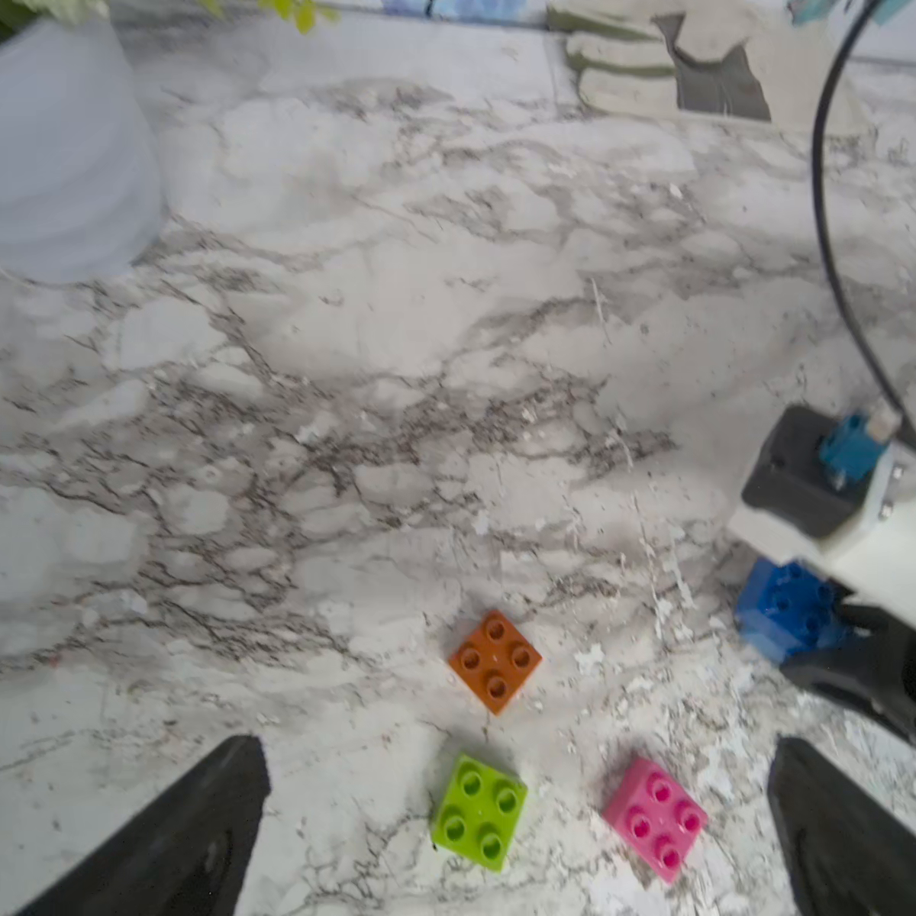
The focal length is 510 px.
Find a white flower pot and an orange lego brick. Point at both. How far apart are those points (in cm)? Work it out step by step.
White flower pot: pixel (9, 144), depth ≈ 19.3 cm
Orange lego brick: pixel (493, 659), depth ≈ 22.8 cm
Gap in the image plane ≈ 26.5 cm
Depth gap = 22.8 - 19.3 = 3.5 cm
Straight-line distance = sqrt(gap in the image plane^2 + depth gap^2) = sqrt(26.5^2 + 3.5^2) = 26.7 cm
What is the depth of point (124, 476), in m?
0.25
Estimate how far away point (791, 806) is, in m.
0.09
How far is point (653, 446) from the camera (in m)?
0.29
